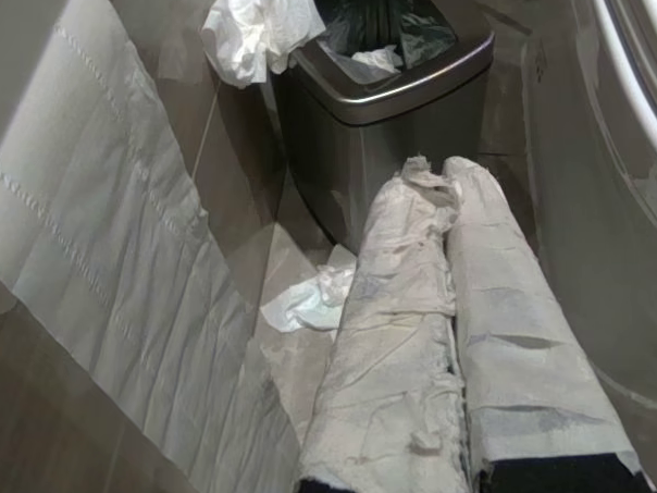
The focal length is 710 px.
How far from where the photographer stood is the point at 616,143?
45.4 cm

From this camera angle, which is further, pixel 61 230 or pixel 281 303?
pixel 281 303

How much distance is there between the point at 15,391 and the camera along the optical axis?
0.367 m

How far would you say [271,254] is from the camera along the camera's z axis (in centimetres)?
83.6

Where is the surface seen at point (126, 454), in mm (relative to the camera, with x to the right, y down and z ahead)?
(-138, 143, 495)

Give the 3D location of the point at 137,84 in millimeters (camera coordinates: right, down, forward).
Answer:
(-66, -57, 249)

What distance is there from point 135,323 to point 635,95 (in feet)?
1.082

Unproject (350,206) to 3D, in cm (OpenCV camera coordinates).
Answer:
(2.5, -4.3, 76.3)

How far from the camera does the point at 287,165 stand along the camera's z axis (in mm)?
900

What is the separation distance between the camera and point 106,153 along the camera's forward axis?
23.3cm

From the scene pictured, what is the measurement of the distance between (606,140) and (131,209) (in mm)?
343

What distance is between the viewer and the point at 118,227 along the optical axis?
0.799 ft

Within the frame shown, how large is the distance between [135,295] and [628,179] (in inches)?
13.10

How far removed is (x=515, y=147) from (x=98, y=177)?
729 millimetres

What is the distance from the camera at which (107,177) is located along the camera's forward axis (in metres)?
0.234

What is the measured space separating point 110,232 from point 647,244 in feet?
1.185

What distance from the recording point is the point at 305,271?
0.821 m

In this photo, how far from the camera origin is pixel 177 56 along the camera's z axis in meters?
0.524

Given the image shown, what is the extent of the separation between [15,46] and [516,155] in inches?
29.53
